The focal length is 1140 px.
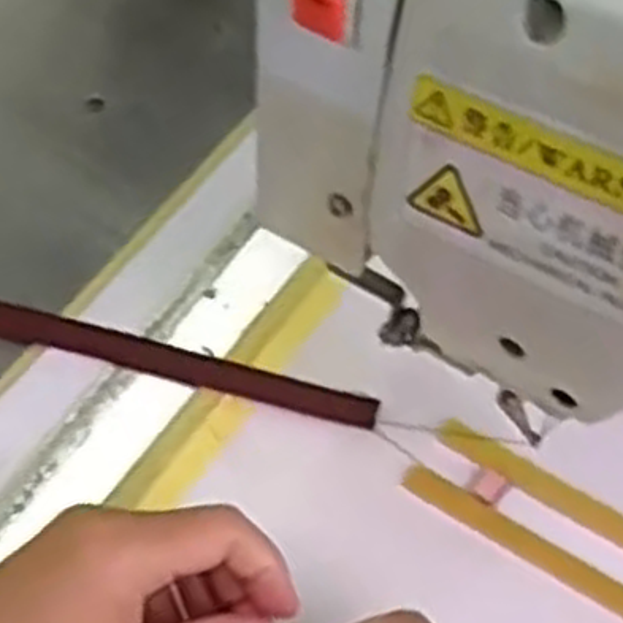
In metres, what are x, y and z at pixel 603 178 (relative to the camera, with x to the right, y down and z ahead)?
(0.073, -0.033, 0.290)

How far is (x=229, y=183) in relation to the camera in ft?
1.809

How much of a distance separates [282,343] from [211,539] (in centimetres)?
14.3

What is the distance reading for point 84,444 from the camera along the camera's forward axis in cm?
48.2

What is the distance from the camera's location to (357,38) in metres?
0.313

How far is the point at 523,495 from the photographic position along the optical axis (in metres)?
0.474

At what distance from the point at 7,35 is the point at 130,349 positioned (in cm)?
20.6

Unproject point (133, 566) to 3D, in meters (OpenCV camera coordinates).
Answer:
(-0.060, 0.086, 0.375)

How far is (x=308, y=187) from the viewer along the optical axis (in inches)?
14.48

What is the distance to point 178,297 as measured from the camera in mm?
526

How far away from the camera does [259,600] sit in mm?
403

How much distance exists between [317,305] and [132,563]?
7.31 inches

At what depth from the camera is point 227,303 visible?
0.528 m

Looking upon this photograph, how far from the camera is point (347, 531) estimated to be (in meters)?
0.459

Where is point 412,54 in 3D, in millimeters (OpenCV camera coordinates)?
(26, -65, 300)
